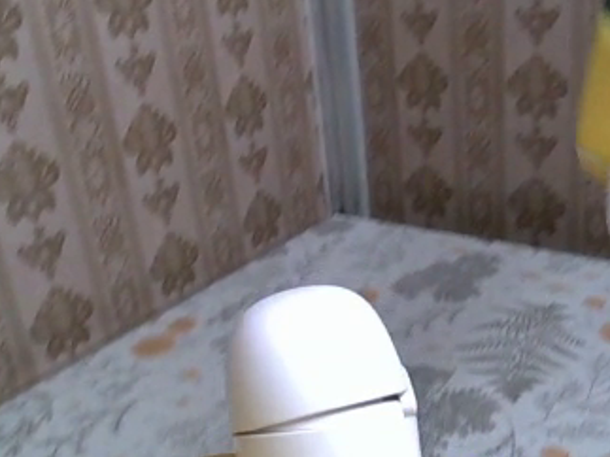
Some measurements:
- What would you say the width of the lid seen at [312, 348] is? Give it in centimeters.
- Around 1.8 cm
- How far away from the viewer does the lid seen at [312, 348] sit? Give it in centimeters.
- Around 7.7 cm
